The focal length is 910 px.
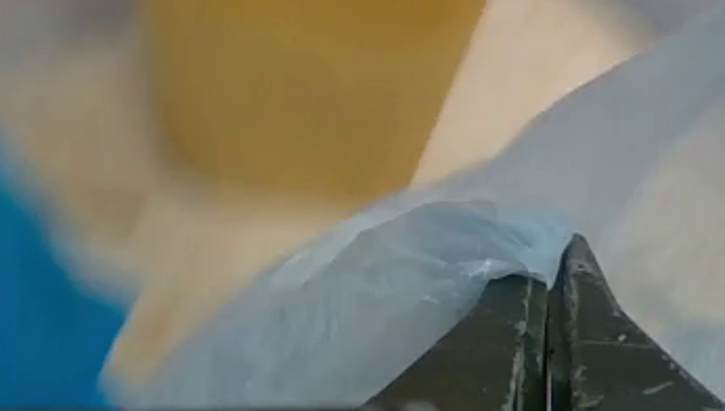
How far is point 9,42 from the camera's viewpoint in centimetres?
77.0

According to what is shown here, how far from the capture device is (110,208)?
687 millimetres

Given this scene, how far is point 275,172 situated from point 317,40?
0.480 feet

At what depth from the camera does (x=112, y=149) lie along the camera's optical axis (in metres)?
0.721

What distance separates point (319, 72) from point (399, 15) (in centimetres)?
6.7

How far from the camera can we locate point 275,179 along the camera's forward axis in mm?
684

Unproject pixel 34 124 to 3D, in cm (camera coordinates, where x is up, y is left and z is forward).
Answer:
(6.2, 23.6, 72.6)

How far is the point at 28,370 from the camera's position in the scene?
0.320 m

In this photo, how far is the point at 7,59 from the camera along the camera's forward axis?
2.491 feet

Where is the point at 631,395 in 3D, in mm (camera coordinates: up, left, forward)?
(-17, -24, 80)

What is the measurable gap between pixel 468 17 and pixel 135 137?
0.290m

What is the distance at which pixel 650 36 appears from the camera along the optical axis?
0.883m

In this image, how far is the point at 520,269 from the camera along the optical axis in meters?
0.124

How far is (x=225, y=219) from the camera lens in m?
0.697

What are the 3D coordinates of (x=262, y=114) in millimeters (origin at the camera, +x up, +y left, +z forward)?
(61, 62, 620)
